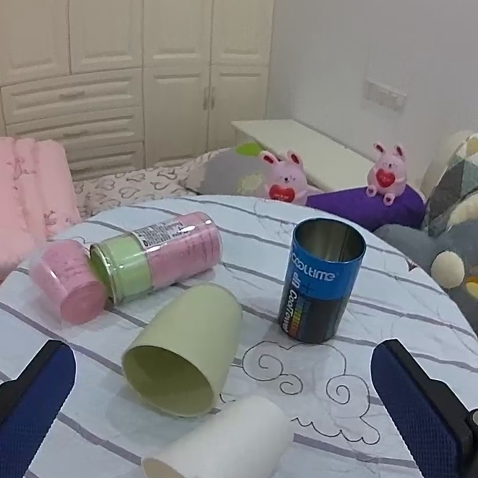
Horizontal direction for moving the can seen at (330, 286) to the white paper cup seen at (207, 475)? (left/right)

Left

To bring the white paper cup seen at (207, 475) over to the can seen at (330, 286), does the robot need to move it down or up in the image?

Up

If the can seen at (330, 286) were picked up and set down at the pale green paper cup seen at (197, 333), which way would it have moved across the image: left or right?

Left

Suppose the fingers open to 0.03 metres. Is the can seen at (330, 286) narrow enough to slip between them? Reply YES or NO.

NO

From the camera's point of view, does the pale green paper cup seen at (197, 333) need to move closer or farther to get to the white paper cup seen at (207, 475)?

Closer

